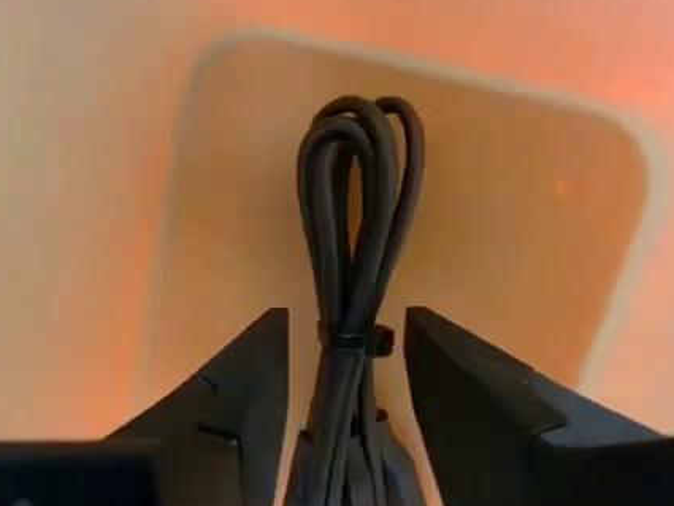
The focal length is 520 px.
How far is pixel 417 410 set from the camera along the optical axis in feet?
0.324

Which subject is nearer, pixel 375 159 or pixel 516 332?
pixel 375 159

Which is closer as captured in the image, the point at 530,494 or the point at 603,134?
the point at 530,494

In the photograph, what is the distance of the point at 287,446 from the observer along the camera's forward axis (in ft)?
0.442

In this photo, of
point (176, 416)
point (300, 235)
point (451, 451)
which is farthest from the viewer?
point (300, 235)

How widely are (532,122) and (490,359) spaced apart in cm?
6.4

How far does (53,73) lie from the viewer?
0.425 ft

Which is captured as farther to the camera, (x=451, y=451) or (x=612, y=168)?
(x=612, y=168)

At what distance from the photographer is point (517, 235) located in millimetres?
124

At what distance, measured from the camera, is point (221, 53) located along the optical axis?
12.1 cm

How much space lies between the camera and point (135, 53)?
12.4cm

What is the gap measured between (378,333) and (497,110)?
5.8 centimetres

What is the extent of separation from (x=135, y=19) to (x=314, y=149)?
6.0 cm

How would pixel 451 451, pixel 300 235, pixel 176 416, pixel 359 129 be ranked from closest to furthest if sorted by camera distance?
1. pixel 176 416
2. pixel 451 451
3. pixel 359 129
4. pixel 300 235

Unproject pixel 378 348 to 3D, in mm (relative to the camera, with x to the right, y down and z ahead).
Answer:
(9, 21, 113)

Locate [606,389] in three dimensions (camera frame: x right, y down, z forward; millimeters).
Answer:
(67, 34, 131)

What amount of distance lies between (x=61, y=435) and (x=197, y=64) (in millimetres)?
114

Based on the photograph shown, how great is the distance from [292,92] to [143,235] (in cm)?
5.3

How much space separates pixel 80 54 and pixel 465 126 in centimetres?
9.8

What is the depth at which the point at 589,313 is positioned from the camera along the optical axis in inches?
4.99

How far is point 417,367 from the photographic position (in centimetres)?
9.7

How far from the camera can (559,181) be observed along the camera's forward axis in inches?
4.78

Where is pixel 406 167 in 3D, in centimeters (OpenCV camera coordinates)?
(1.5, -1.8, 11.0)
